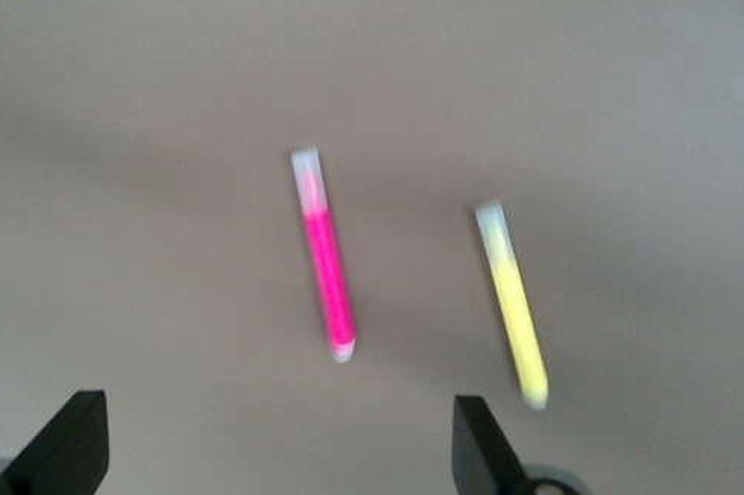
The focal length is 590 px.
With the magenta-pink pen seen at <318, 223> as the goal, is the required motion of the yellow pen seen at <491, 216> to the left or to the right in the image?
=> left
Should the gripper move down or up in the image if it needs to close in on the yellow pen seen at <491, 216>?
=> up
